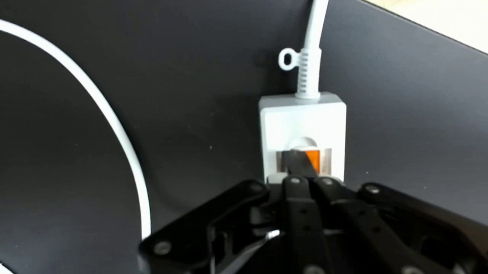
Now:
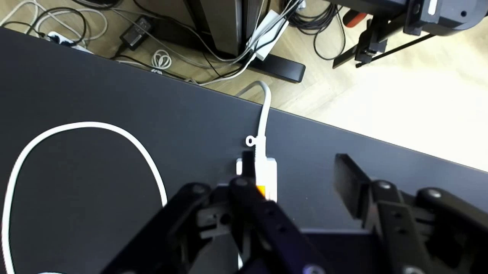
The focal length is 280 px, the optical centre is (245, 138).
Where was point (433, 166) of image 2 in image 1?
out of view
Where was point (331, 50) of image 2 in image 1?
out of view
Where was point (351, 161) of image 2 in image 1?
on the gripper
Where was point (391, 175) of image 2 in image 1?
out of view
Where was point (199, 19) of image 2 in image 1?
out of view
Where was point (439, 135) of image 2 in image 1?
out of view
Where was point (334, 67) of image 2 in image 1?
out of view
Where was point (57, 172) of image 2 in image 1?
out of view
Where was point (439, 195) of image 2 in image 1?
on the gripper
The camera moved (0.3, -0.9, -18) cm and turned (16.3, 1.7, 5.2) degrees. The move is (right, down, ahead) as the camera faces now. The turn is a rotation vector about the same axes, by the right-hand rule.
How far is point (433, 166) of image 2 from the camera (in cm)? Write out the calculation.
Same point in image 1: out of view, so can't triangulate
Depth ≈ 38.5 cm
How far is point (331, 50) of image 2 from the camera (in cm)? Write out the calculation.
Same point in image 1: out of view, so can't triangulate
Depth ≈ 121.1 cm
